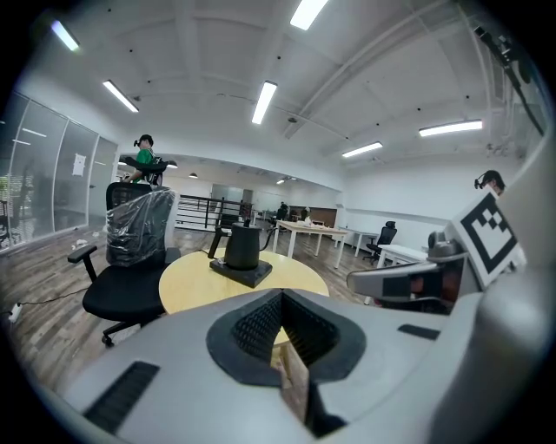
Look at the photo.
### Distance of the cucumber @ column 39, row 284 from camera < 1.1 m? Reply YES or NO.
Cucumber not found.

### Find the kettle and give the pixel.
column 243, row 246

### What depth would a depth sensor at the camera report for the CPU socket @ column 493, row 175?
Not in this picture.

